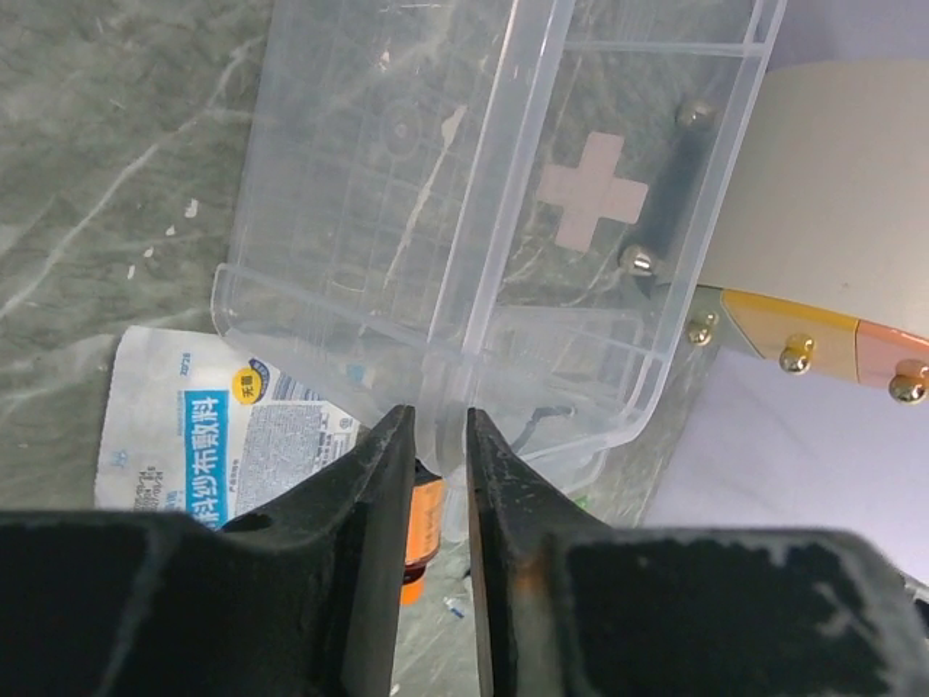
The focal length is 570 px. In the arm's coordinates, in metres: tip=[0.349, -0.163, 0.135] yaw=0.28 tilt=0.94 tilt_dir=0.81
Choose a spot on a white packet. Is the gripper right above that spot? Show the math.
White packet: at (211, 431)
Where the gripper would land: (292, 342)
Gap right in the picture ≈ -0.023 m
Gap up in the picture ≈ -0.039 m
Picture right, in the arm's axes = (cos(yaw), sin(yaw)) = (cos(0.28), sin(0.28)) = (0.961, 0.276)
Picture up, in the arm's axes = (-sin(yaw), cos(yaw)) = (-0.276, 0.961)
Move = gap right · picture right + gap up · picture up = -0.023 · (0.961, 0.276) + (-0.039) · (-0.276, 0.961) = (-0.011, -0.044) m
Goal = tip + move = (0.349, -0.163) + (-0.011, -0.044) = (0.338, -0.207) m
Length of the move = √((-0.011)² + (-0.044)²) = 0.045 m
Lined up (within 0.02 m)? 0.045 ≥ 0.02, so no
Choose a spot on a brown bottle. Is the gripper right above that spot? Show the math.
Brown bottle: at (424, 537)
Where the gripper would land: (292, 342)
Gap right in the picture ≈ 0.062 m
Gap up in the picture ≈ -0.136 m
Picture right, in the arm's axes = (cos(yaw), sin(yaw)) = (cos(0.28), sin(0.28)) = (0.961, 0.276)
Picture up, in the arm's axes = (-sin(yaw), cos(yaw)) = (-0.276, 0.961)
Move = gap right · picture right + gap up · picture up = 0.062 · (0.961, 0.276) + (-0.136) · (-0.276, 0.961) = (0.097, -0.114) m
Goal = tip + move = (0.349, -0.163) + (0.097, -0.114) = (0.446, -0.277) m
Length of the move = √(0.097² + (-0.114)²) = 0.150 m
Lined up (within 0.02 m)? 0.150 ≥ 0.02, so no
